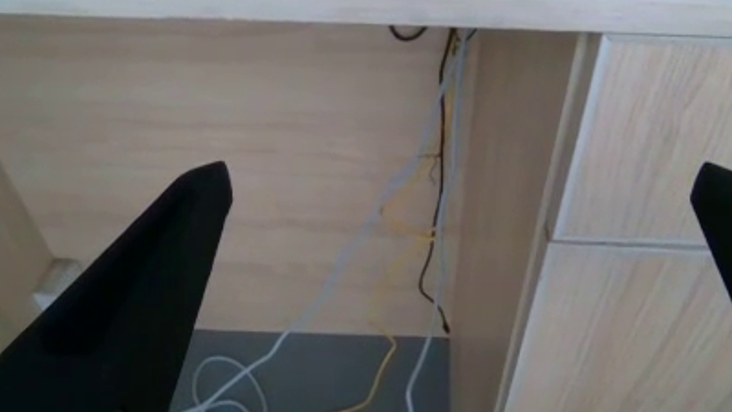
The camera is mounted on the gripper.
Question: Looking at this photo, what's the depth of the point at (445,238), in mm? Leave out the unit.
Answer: 905

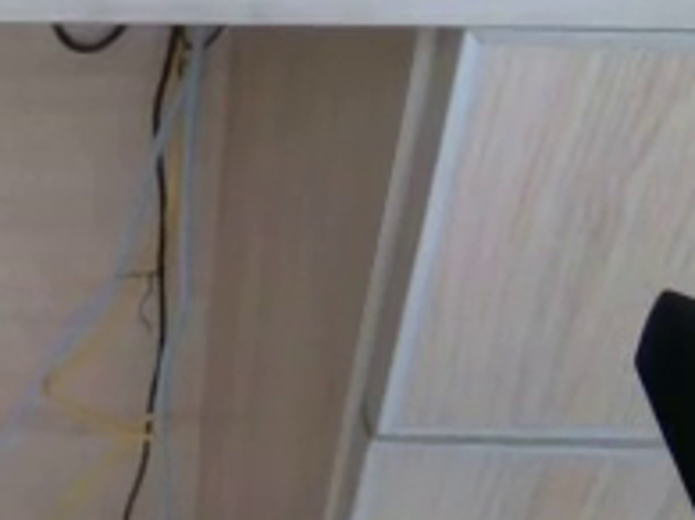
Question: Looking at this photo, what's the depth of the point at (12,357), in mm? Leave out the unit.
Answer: 878

